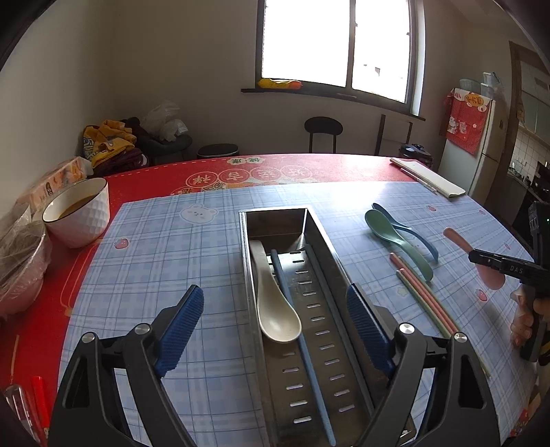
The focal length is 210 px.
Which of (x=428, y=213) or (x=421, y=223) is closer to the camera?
(x=421, y=223)

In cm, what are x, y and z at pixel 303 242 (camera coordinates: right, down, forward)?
(4.0, 1.8, 28.1)

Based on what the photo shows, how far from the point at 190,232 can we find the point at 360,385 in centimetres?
27.9

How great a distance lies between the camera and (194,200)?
1.193ft

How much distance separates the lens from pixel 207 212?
33.2 cm

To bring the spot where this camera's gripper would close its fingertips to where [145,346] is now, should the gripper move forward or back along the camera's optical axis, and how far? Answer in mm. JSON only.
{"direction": "back", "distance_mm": 73}

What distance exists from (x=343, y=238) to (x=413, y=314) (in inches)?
5.71

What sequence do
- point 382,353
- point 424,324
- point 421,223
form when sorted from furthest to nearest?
point 421,223, point 424,324, point 382,353

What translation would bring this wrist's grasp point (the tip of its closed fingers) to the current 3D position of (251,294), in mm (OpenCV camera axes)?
(-17, 19, 36)

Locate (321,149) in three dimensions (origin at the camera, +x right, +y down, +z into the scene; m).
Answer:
(0.313, -0.519, 1.294)

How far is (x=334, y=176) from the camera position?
471 mm

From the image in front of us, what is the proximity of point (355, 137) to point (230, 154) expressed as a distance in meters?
0.92

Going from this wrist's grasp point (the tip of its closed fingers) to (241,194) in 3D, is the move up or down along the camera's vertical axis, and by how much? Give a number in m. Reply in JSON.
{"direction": "up", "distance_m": 0.098}

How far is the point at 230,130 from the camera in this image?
1.13 metres

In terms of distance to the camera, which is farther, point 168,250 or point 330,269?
point 168,250

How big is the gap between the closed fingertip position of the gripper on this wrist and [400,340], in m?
0.09

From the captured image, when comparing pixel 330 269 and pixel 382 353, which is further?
pixel 330 269

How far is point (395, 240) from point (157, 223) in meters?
0.36

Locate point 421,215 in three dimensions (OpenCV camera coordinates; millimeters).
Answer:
(302, -27, 355)

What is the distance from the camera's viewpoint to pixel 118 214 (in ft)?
1.06

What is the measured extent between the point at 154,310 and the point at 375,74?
188.7cm

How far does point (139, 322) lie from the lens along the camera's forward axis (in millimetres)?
170

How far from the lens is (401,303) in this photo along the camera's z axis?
20.1 centimetres

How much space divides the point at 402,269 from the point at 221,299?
0.22 meters

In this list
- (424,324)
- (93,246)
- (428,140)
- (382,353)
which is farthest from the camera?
(428,140)

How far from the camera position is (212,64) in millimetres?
875

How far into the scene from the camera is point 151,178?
0.45 metres
